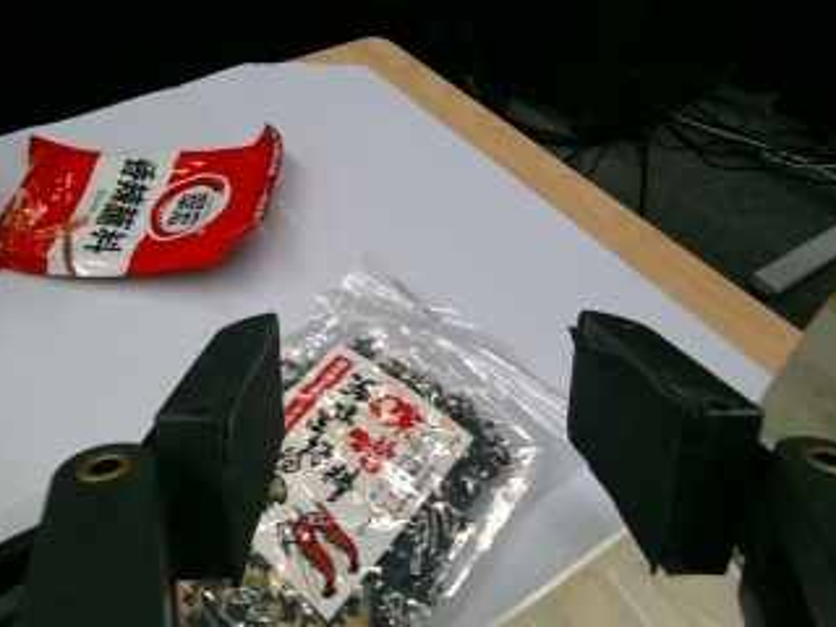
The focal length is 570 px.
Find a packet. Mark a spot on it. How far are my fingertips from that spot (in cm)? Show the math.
Where the fingertips would meet: at (422, 346), depth ≈ 11.2 cm
Packet: at (111, 215), depth ≈ 43.3 cm
Ahead = object depth - fingertip depth = 43.3 - 11.2 = 32.1 cm
Right of the fingertips ≈ -21.3 cm
Down from the fingertips ≈ -8.1 cm
Total distance = sqrt(ahead^2 + right^2 + down^2) = sqrt(32.1^2 + (-21.3)^2 + (-8.1)^2) = 39.4 cm
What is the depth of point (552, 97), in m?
1.70
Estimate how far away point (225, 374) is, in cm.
7.8
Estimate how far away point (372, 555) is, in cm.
27.0
